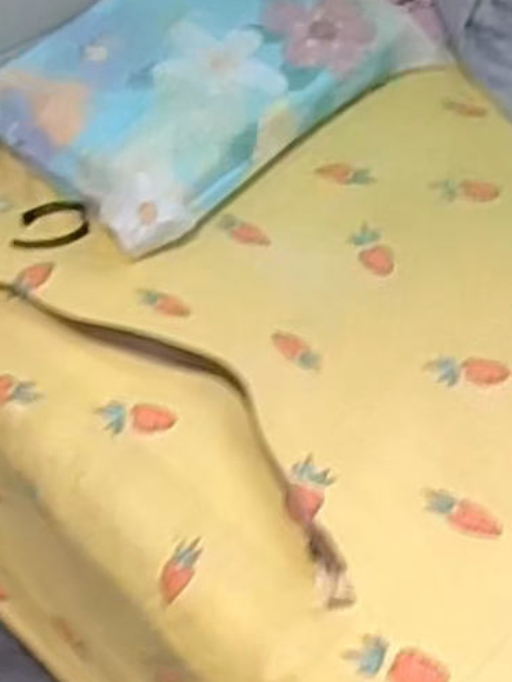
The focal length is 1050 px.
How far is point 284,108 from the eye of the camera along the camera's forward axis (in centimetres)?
148.8

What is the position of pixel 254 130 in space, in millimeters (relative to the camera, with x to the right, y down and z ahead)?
(-4, -277, 1409)

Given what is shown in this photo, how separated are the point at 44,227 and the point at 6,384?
0.267 meters

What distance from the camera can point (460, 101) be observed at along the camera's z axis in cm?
156.1

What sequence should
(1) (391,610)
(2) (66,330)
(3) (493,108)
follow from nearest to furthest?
(1) (391,610) → (2) (66,330) → (3) (493,108)

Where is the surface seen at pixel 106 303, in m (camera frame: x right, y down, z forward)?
(-0.186, -0.047, 1.299)

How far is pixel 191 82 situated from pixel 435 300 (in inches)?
18.19

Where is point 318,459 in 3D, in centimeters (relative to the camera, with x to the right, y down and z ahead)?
(6.7, 13.2, 117.3)

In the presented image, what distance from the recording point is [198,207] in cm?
136.4

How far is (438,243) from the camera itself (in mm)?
1408

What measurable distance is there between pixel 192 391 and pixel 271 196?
34.6cm

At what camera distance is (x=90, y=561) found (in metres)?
1.154

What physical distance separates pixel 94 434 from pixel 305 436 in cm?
23.8

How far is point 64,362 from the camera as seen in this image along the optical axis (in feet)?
4.069

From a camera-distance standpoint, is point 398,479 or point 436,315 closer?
point 398,479

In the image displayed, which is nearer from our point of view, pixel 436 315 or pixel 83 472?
pixel 83 472

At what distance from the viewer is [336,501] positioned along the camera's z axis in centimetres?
113.3

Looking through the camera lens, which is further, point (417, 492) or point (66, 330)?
point (66, 330)

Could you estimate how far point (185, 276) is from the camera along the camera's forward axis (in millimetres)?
1341

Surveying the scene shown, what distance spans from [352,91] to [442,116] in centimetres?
13.2

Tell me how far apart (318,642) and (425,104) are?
0.844 meters

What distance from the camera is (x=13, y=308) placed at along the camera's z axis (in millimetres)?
1276

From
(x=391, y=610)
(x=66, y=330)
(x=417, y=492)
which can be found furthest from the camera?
(x=66, y=330)
